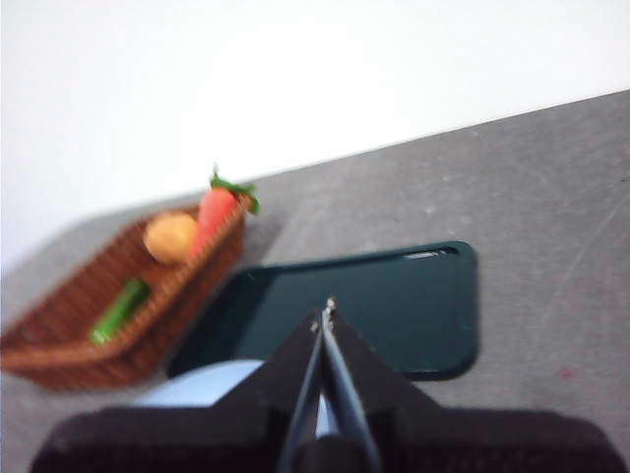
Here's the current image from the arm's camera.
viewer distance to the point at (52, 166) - 0.93 m
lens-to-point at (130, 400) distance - 0.39 m
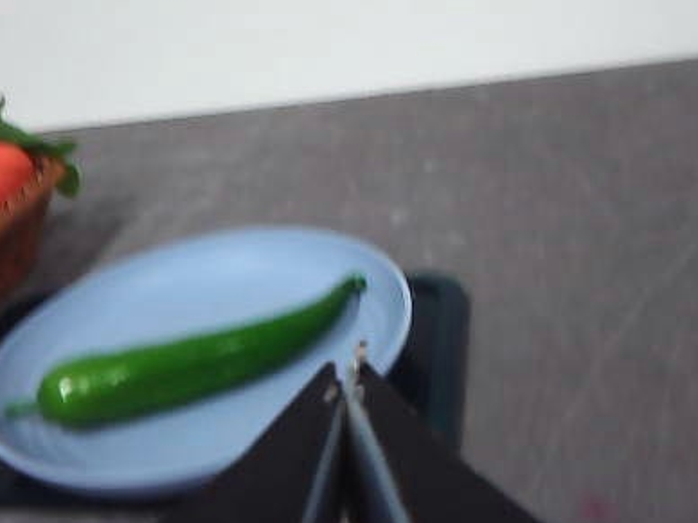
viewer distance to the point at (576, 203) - 0.50 m
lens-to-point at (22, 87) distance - 0.81 m
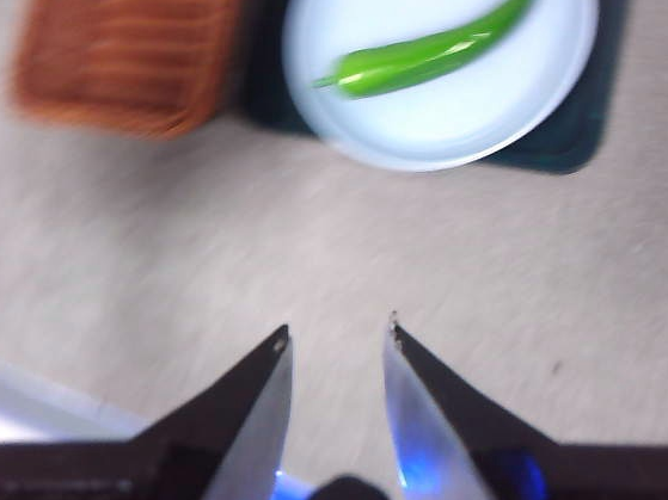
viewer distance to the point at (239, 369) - 0.10 m
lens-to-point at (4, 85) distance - 0.54 m
